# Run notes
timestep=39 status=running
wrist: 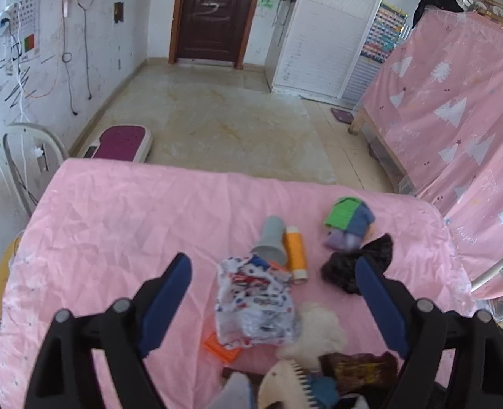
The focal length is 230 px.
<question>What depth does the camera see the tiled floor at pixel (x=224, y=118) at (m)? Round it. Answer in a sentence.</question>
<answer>In camera coordinates, the tiled floor at pixel (x=224, y=118) has a depth of 1.7 meters.</answer>
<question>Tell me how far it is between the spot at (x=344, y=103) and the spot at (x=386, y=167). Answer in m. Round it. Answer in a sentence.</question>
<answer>The Euclidean distance from the spot at (x=344, y=103) to the spot at (x=386, y=167) measures 1.1 meters.</answer>
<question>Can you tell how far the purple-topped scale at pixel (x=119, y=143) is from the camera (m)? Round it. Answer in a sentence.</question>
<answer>From the lens, the purple-topped scale at pixel (x=119, y=143) is about 1.2 meters away.</answer>
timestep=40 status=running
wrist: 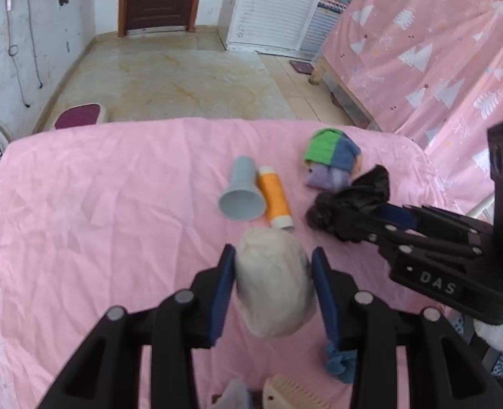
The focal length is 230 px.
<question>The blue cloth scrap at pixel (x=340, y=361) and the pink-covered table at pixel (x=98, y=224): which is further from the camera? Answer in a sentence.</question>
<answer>Of the blue cloth scrap at pixel (x=340, y=361) and the pink-covered table at pixel (x=98, y=224), the more distant from the viewpoint is the pink-covered table.</answer>
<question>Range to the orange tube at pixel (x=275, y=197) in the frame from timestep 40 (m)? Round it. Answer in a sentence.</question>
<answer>Seen from the camera, the orange tube at pixel (x=275, y=197) in the frame from timestep 40 lies at a depth of 0.2 meters.</answer>
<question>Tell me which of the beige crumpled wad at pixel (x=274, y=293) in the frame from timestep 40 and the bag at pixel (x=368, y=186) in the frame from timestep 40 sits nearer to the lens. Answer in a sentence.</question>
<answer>Looking at the beige crumpled wad at pixel (x=274, y=293) in the frame from timestep 40 and the bag at pixel (x=368, y=186) in the frame from timestep 40, what sits nearer the lens is the beige crumpled wad.</answer>
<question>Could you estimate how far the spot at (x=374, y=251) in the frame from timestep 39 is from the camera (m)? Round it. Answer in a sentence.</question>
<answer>The depth of the spot at (x=374, y=251) in the frame from timestep 39 is 0.2 meters.</answer>
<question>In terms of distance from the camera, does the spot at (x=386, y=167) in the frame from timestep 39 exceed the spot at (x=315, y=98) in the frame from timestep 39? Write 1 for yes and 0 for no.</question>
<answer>0</answer>
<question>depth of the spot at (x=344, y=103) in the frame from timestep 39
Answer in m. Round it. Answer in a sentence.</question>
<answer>The range from the camera to the spot at (x=344, y=103) in the frame from timestep 39 is 2.3 meters.</answer>
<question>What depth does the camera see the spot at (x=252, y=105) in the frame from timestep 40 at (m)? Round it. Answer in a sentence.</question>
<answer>The estimated depth of the spot at (x=252, y=105) in the frame from timestep 40 from the camera is 1.5 meters.</answer>
